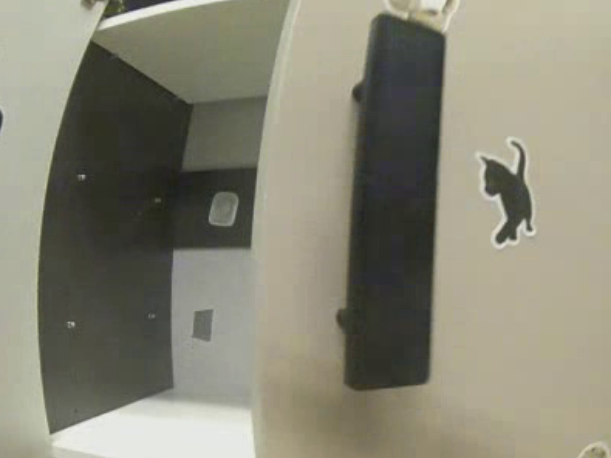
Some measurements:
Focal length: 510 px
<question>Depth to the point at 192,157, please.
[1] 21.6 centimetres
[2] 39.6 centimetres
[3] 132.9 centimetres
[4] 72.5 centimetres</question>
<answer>4</answer>
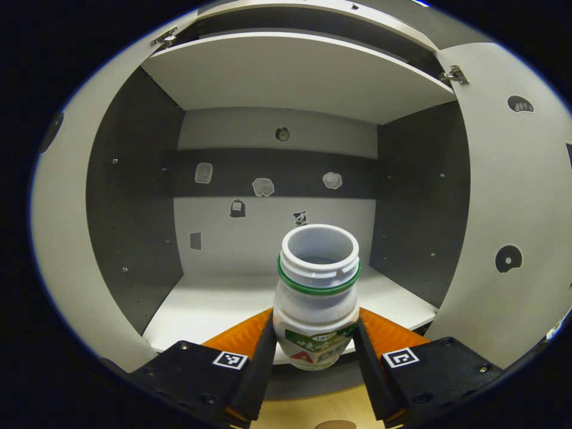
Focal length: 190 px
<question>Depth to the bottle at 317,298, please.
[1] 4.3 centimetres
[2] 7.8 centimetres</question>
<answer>2</answer>
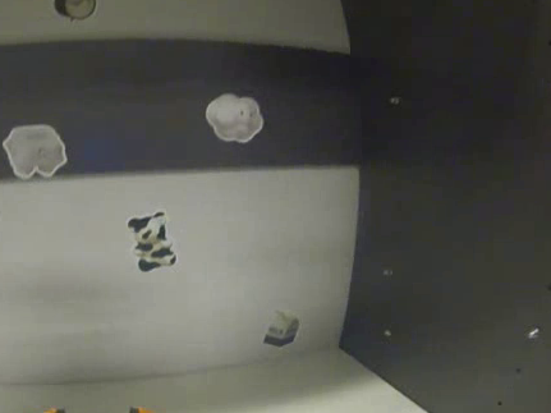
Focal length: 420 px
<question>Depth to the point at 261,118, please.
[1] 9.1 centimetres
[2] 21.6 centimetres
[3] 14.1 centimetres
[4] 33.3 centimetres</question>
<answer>4</answer>
